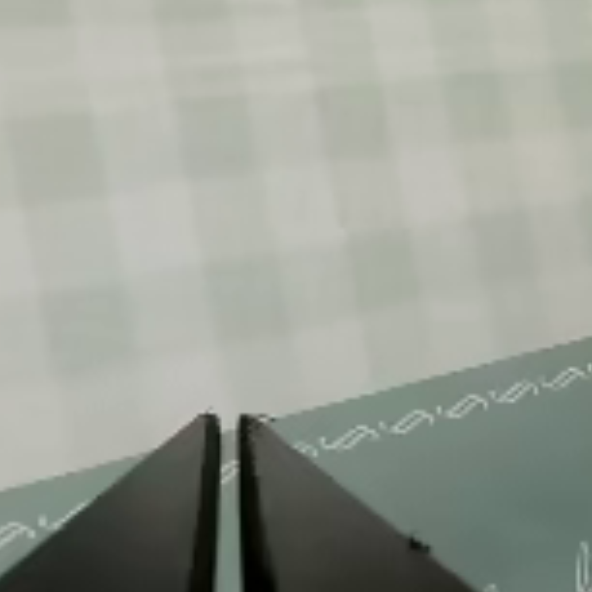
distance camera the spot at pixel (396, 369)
The spot at pixel (396, 369) sits about 46.8cm away.
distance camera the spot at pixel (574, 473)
The spot at pixel (574, 473) sits about 51.0cm away.
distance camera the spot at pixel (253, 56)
The spot at pixel (253, 56) sits about 45.1cm away.
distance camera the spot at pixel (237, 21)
The spot at pixel (237, 21) sits about 44.9cm away.
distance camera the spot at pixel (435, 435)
The spot at pixel (435, 435) sits about 47.3cm away.
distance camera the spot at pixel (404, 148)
The spot at pixel (404, 148) sits about 48.5cm away.
